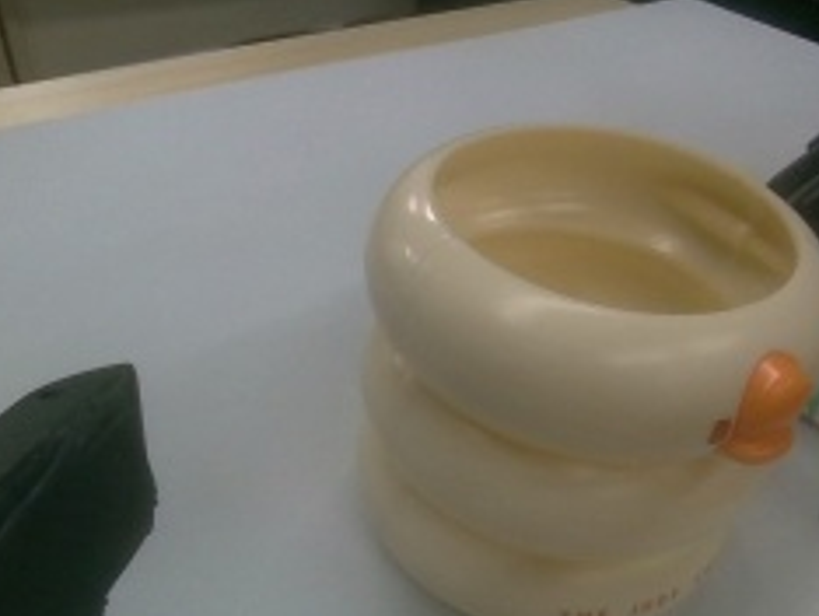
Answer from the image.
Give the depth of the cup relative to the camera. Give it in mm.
Its depth is about 134 mm.
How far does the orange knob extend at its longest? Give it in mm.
20 mm, roughly.
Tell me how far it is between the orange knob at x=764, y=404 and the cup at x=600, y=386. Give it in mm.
Straight line: 30 mm.
